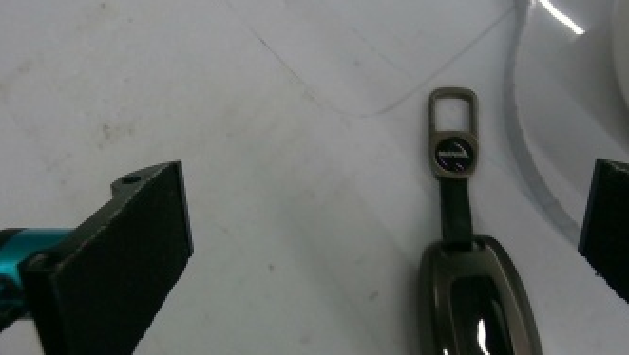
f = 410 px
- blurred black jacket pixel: can't see any blurred black jacket
- the spot at (476, 183) range from camera (centimetres): 17
- dark glossy key fob position in the image: (483, 312)
